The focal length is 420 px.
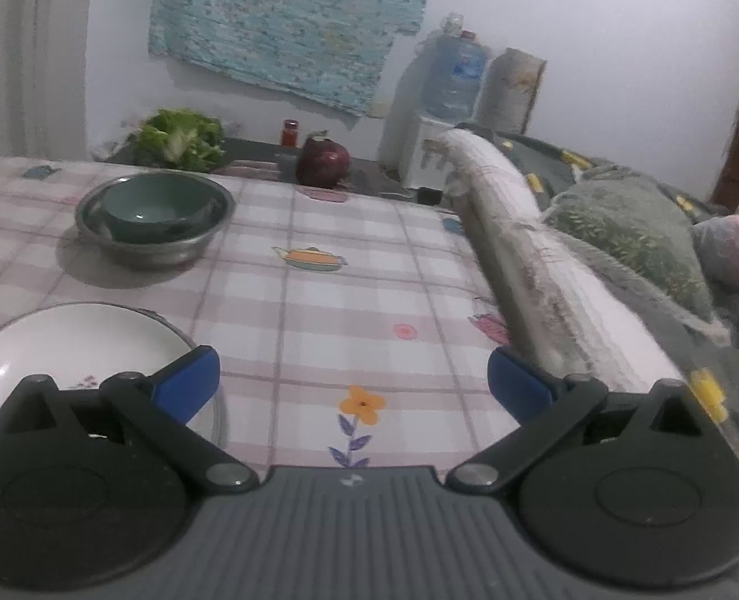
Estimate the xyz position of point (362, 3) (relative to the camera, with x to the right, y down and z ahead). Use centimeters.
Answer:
(-2.2, -140.6, 165.5)

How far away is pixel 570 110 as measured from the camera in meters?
1.93

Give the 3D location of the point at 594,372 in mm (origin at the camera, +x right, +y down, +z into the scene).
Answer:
(196, 68, 328)

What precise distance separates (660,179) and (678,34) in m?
0.96

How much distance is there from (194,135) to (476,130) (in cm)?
58.3

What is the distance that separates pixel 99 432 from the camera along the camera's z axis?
7.4 cm

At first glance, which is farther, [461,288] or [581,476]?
[461,288]

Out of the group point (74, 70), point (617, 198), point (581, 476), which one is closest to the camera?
point (581, 476)

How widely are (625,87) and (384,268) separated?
2309 mm

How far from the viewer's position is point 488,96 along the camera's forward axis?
74.01 inches

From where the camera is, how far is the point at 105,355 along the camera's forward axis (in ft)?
0.89

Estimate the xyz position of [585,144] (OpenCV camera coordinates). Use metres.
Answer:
(1.232, -0.842, 2.040)

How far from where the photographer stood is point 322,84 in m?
1.89

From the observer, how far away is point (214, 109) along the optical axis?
1.93m

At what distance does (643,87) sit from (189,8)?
2.54 m

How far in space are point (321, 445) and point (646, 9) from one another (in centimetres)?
269.2

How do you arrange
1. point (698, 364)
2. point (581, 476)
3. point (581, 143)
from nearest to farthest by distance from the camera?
point (581, 476) → point (698, 364) → point (581, 143)

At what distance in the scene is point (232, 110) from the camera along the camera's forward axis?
194.2cm

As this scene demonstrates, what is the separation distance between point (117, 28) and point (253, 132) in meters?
0.92

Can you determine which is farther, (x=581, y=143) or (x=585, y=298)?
(x=581, y=143)

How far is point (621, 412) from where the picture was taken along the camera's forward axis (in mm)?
76

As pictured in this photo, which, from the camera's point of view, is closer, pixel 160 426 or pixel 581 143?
pixel 160 426

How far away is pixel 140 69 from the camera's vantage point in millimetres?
1704
